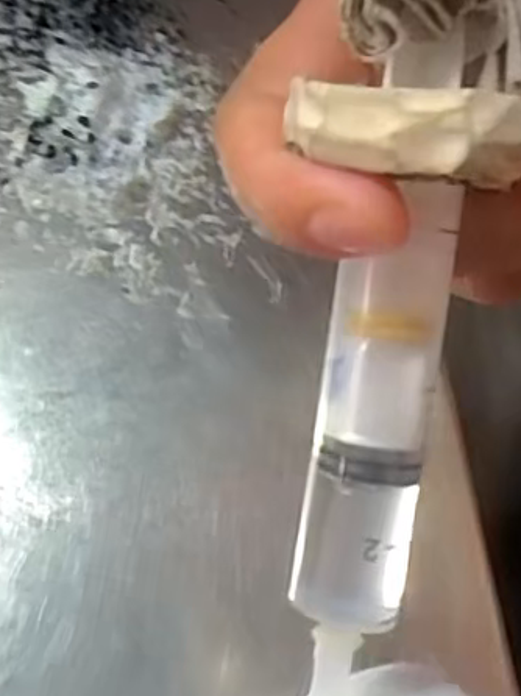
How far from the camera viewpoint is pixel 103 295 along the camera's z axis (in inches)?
10.79

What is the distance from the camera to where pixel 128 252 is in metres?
0.281

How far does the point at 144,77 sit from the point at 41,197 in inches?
2.42

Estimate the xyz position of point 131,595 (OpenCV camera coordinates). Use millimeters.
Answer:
(-35, 66, 241)

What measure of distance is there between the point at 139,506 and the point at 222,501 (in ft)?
0.075

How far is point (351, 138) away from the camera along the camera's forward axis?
114 mm

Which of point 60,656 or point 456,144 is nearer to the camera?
point 456,144

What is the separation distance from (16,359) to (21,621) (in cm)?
7.3

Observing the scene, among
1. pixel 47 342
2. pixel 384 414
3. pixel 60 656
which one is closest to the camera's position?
pixel 384 414

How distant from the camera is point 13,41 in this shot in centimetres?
30.6

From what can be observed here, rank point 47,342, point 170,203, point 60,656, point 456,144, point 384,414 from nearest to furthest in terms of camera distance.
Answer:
1. point 456,144
2. point 384,414
3. point 60,656
4. point 47,342
5. point 170,203

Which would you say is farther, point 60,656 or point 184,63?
point 184,63

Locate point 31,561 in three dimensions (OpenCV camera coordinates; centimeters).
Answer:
(-6.2, 5.7, 23.9)

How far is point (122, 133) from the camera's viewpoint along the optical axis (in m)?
0.290

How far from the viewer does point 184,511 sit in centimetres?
24.9

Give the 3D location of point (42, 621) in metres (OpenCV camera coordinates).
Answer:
(-0.057, 0.071, 0.234)

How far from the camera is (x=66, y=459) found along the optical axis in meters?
0.250

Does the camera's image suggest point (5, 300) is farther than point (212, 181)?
No

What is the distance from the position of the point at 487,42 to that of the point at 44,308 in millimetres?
175

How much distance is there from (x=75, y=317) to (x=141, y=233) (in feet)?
0.120

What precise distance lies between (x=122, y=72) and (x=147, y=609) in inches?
7.02

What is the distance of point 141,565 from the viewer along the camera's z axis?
24.4 centimetres

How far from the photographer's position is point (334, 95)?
0.114 meters
